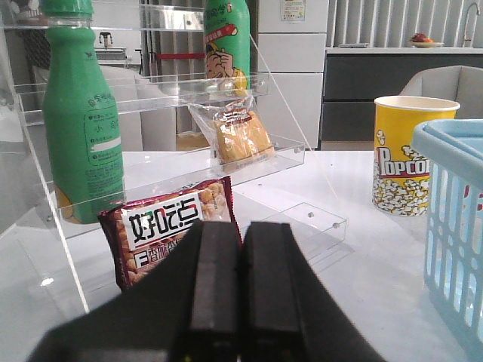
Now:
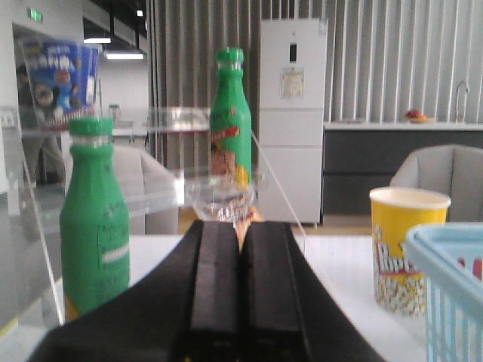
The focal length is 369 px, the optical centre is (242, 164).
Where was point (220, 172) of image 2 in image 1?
[217, 75]
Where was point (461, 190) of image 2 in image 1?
[464, 110]
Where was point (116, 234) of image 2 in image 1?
[105, 125]
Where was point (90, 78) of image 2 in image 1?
out of view
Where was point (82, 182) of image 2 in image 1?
[62, 67]
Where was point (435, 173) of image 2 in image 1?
[439, 93]
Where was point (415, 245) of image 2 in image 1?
[424, 135]
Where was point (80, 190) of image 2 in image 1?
[60, 76]
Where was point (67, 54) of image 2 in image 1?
out of view
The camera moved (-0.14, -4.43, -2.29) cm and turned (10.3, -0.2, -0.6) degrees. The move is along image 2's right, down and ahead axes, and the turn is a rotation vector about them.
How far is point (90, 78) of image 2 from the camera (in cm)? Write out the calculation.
Match in image 1: out of view, so can't triangulate
Depth ≈ 48.5 cm
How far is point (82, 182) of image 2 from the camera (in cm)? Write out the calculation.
Match in image 1: (62, 67)
Lens distortion: small
Without the rotation = (62, 67) rotated by (-10.3, 0.2, 0.6) degrees = (70, 134)
Disparity in y = 134 - 182 = -48 px
Pixels from centre = 134 - 164 = -30 px
Depth = (focal length × move down - pixels from centre × move ahead) / disparity = (369 × (-4.43) - (-30) × (-2.29)) / (-48) = (-1634.67 - 68.7) / (-48) = -1703.37 / (-48) = 35.5 cm
